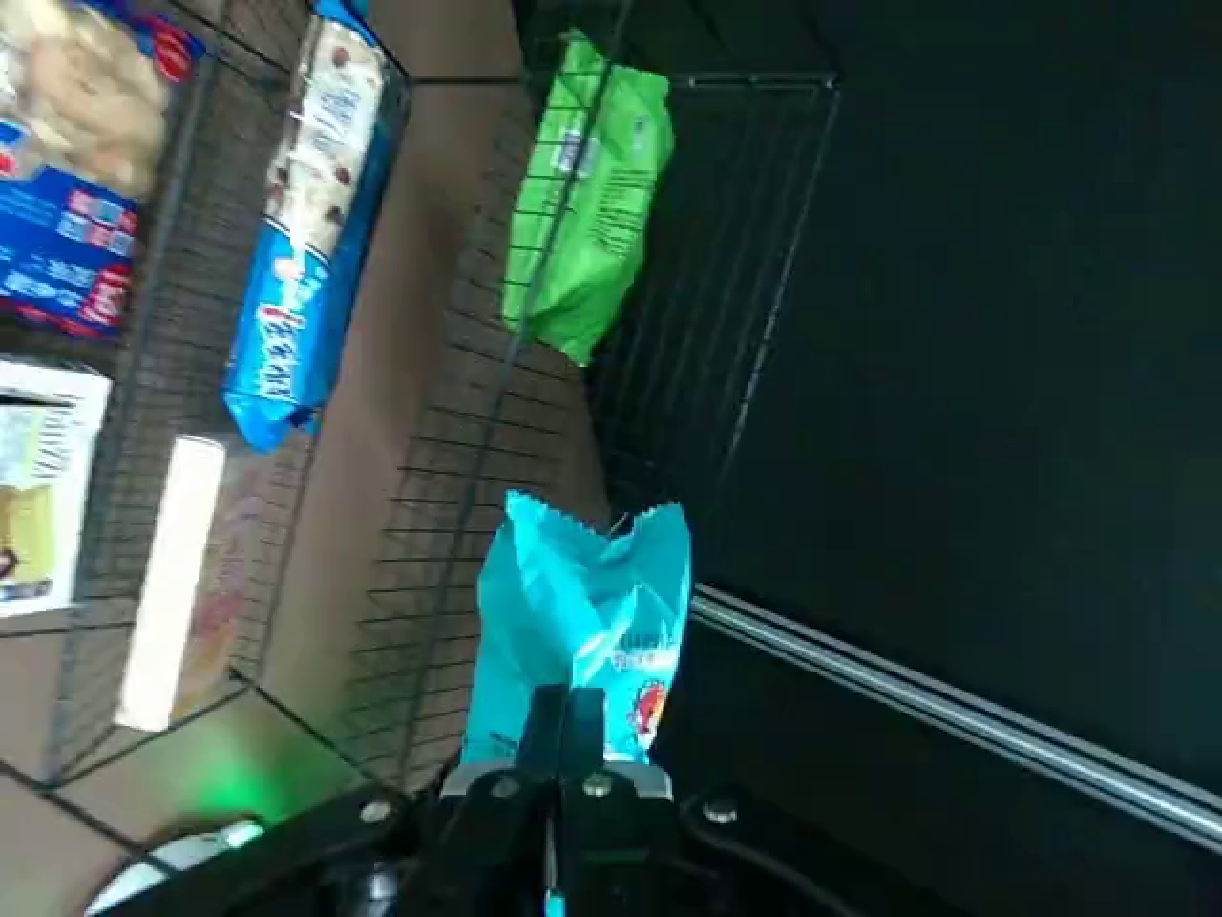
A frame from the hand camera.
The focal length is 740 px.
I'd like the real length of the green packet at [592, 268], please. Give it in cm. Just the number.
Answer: 11.0
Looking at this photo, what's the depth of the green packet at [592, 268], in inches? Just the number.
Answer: 11.3
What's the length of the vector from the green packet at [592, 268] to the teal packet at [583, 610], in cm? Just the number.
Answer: 16.8
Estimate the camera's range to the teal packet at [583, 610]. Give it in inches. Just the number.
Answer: 6.2
